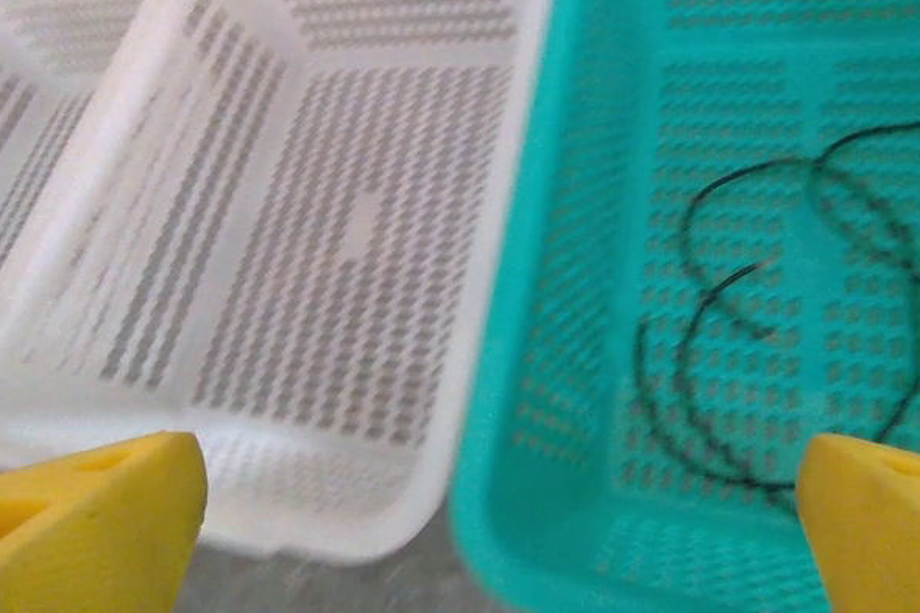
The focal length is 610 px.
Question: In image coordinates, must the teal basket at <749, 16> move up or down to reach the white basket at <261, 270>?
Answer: down

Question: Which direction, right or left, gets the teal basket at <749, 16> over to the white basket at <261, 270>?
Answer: left

